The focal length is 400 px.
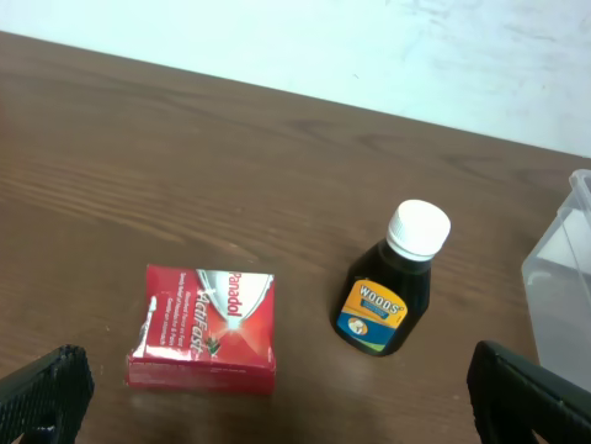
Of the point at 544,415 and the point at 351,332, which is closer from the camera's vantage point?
the point at 544,415

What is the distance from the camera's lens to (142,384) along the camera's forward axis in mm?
229

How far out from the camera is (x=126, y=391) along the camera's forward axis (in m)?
0.23

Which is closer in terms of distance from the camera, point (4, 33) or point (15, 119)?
point (15, 119)

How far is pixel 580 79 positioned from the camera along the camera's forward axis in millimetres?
547

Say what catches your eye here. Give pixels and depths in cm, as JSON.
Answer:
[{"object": "red box", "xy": [206, 327], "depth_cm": 23.4}, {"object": "white cap", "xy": [419, 230], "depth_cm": 21.9}]

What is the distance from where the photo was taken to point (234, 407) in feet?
0.77

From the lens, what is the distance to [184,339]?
225 millimetres

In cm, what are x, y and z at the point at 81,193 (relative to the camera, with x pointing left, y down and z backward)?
(19.4, -2.6, -34.9)

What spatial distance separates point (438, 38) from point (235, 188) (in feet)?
1.14

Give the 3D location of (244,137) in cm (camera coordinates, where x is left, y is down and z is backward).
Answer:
(6.1, -10.0, -47.1)

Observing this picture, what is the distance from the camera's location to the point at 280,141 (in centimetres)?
48.2

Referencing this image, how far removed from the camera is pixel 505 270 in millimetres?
380

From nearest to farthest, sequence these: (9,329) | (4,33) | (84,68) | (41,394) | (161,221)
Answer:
(41,394) < (9,329) < (161,221) < (84,68) < (4,33)

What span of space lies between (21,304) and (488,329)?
343 millimetres

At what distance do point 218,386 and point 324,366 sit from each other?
0.07m

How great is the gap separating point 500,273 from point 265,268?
0.22 m

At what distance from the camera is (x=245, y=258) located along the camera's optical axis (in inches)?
12.91
